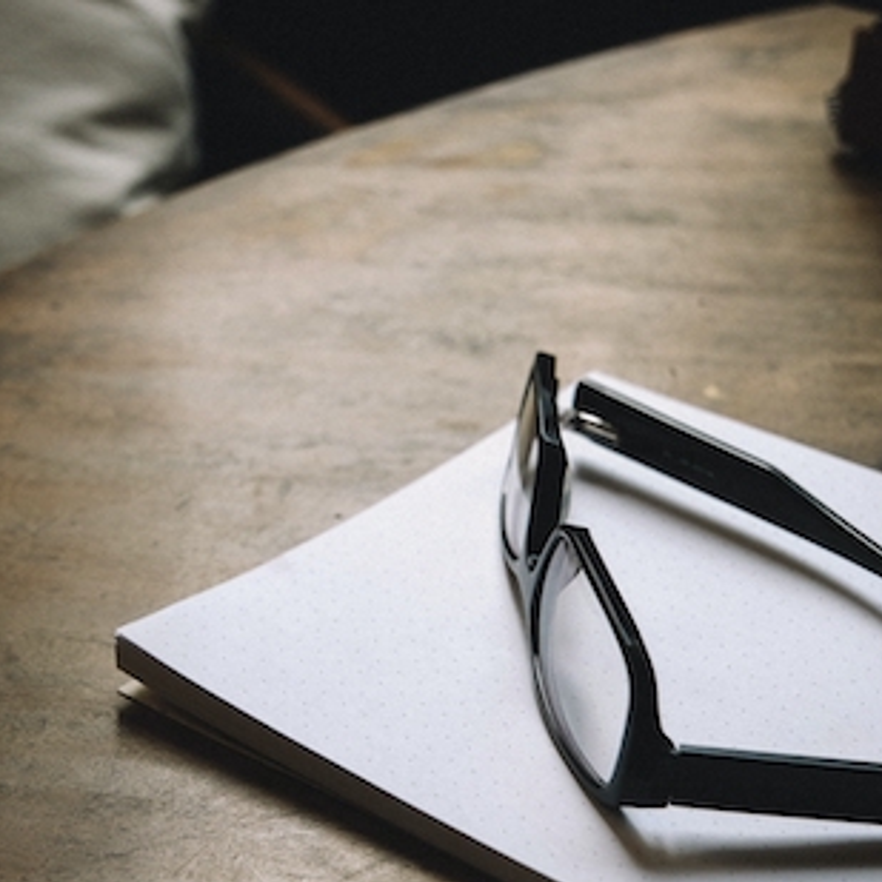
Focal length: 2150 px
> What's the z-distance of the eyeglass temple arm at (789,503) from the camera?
42.9 cm
